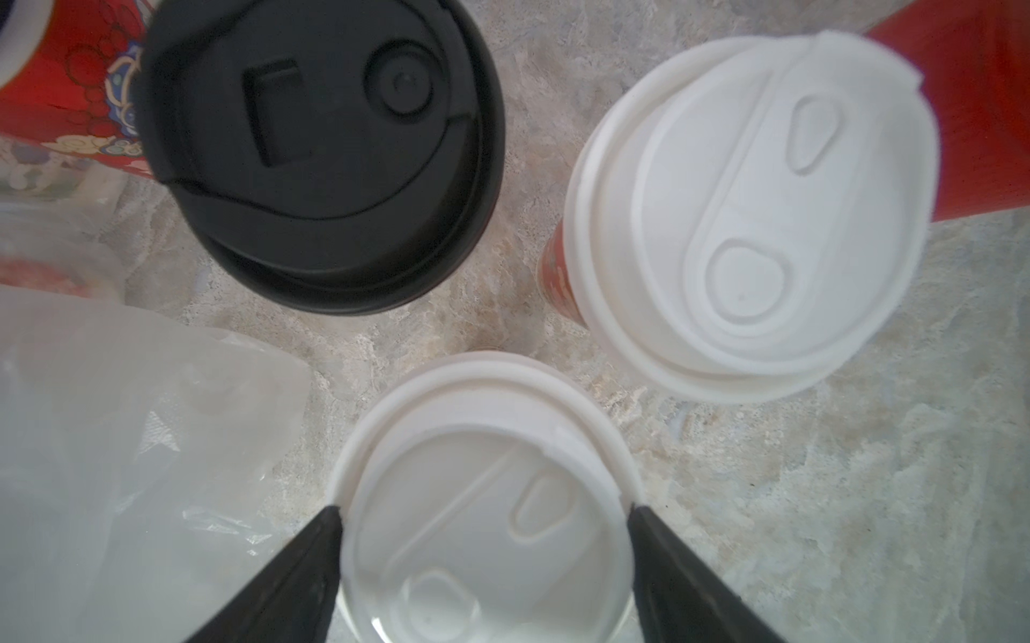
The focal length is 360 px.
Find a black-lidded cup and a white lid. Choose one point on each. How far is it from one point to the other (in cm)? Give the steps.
Black-lidded cup: at (319, 117), depth ~ 8.8 cm
White lid: at (488, 550), depth ~ 8.7 cm
Offset in the image plane ~ 10.6 cm
Depth offset = 8.8 - 8.7 = 0.1 cm
Distance = sqrt(offset in the image plane**2 + depth offset**2) = sqrt(10.6**2 + 0.1**2) = 10.6 cm
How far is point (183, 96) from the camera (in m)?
0.086
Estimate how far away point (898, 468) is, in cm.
27.7
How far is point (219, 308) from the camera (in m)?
0.265
